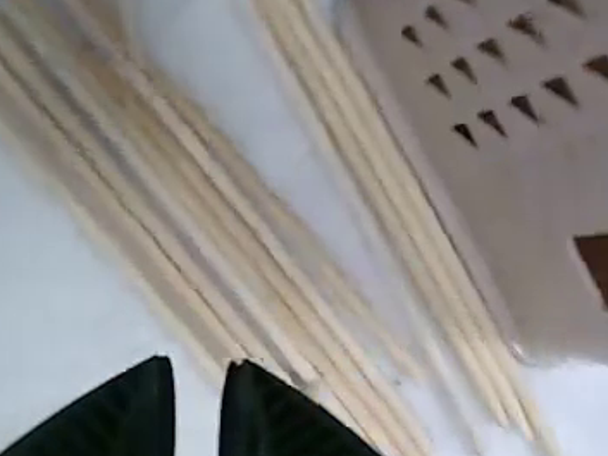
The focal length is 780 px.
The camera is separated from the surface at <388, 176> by 0.266 m.
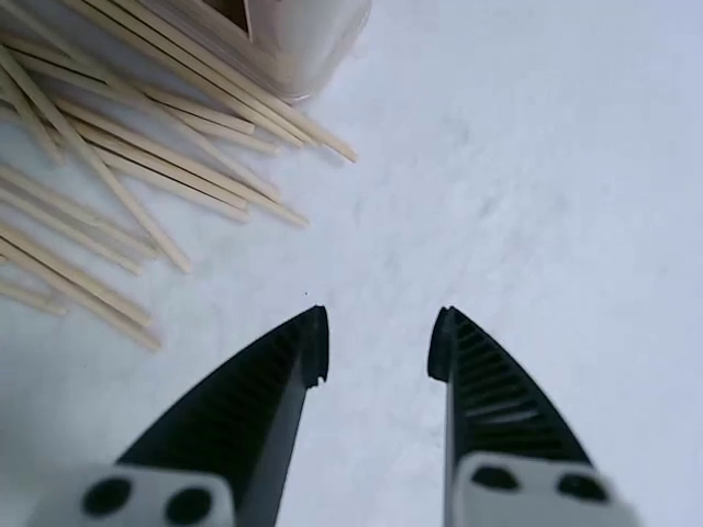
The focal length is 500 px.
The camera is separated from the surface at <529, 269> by 0.269 m.
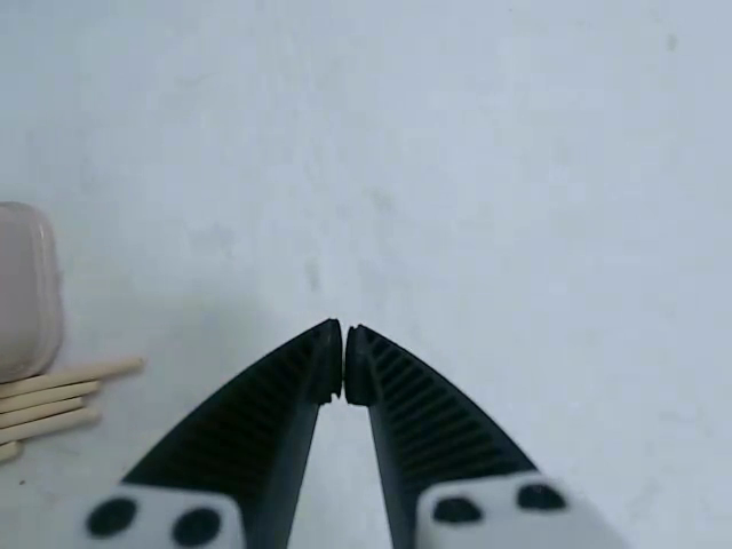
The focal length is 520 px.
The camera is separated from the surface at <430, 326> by 0.202 m.
